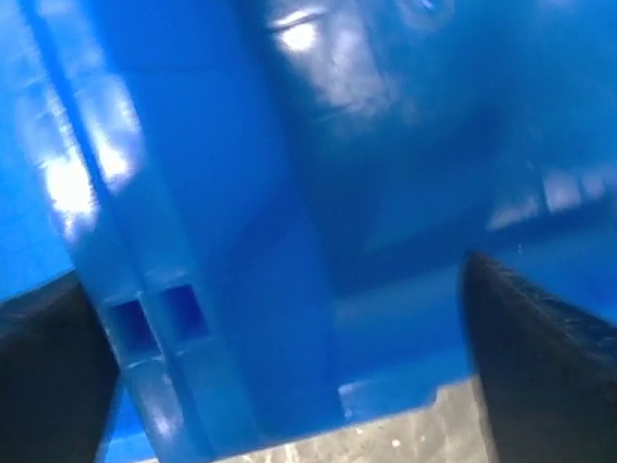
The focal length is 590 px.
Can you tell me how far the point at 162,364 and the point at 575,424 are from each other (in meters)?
0.07

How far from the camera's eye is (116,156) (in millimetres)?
106

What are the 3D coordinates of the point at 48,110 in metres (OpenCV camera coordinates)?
(-0.046, -0.021, 0.102)

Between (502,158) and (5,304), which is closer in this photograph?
(5,304)

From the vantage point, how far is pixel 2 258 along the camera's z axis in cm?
22.0

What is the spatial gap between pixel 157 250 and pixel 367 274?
0.385 ft

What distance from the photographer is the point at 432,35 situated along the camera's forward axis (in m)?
0.20

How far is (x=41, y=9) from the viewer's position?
0.10 metres

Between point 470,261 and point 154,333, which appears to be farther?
point 470,261

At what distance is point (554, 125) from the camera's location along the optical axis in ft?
0.66

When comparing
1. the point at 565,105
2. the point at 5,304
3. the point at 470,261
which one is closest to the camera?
the point at 5,304

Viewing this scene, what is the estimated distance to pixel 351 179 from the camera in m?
0.21

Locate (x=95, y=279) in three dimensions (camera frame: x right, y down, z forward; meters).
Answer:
(-0.040, 0.009, 0.111)

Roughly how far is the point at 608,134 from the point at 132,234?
16.7cm

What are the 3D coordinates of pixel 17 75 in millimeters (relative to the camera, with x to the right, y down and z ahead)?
(-51, -27, 101)

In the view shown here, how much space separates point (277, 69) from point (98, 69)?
10.8 centimetres

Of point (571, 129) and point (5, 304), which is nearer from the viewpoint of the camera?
point (5, 304)

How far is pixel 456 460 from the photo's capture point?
24.3 cm

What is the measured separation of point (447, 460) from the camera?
24.4 cm

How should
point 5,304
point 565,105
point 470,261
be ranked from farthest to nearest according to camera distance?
point 565,105
point 470,261
point 5,304

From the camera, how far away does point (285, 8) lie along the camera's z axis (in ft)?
0.65

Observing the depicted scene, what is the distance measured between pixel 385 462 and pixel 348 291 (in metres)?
0.08

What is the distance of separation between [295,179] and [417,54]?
0.06 meters
